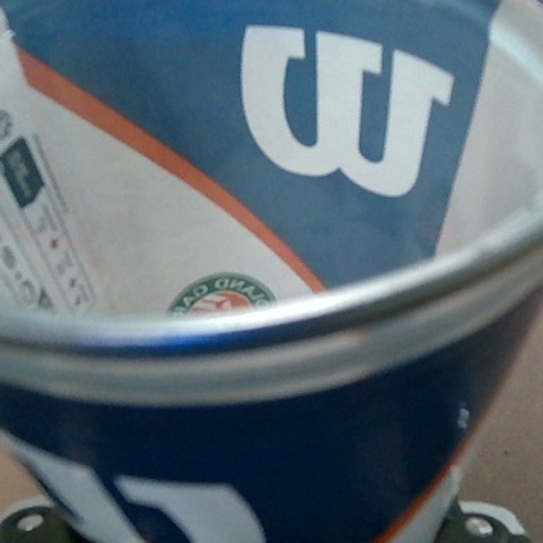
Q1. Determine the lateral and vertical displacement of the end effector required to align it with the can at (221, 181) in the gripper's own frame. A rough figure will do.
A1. left: 1 centimetre / up: 8 centimetres

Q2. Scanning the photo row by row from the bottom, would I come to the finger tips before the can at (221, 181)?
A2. yes

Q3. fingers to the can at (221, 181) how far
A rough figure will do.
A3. 9 centimetres

